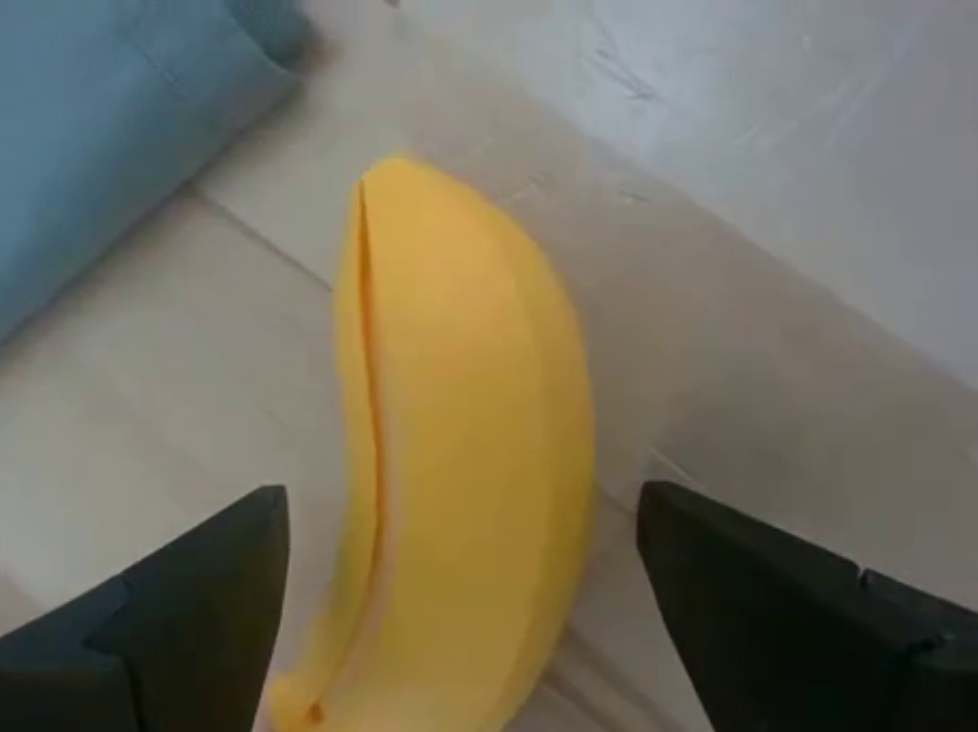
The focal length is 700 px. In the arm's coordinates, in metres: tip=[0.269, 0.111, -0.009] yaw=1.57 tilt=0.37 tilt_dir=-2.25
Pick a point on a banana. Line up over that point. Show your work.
Banana: at (407, 685)
Spot straight below the gripper: (469, 508)
Offset right in the picture ≈ -0.003 m
Offset up in the picture ≈ -0.018 m
Picture right, in the arm's axes = (cos(yaw), sin(yaw)) = (cos(1.57), sin(1.57)) = (0.001, 1.000)
Picture up, in the arm's axes = (-sin(yaw), cos(yaw)) = (-1.000, 0.001)
Move = offset right · picture right + offset up · picture up = -0.003 · (0.001, 1.000) + (-0.018) · (-1.000, 0.001) = (0.018, -0.003) m
New position = tip + move = (0.269, 0.111) + (0.018, -0.003) = (0.287, 0.108) m
Distance to move = √(0.018² + (-0.003)²) = 0.018 m
Lined up already (within 0.02 m)? 0.018 < 0.02, so yes
